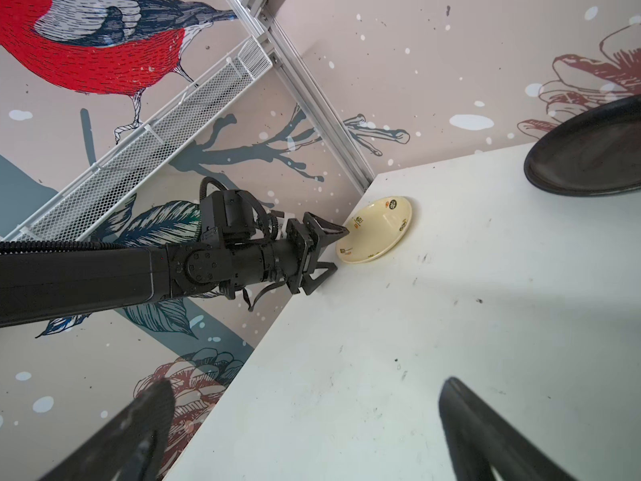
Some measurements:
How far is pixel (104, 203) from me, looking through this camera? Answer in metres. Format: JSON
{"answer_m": 0.391}
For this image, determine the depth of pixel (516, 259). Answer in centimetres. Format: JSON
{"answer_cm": 30.2}
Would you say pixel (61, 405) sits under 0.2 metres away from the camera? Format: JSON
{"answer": false}
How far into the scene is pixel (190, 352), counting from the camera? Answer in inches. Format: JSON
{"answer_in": 19.8}
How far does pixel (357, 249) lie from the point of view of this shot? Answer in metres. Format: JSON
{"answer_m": 0.497}
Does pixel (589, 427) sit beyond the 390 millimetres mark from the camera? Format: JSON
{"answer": false}
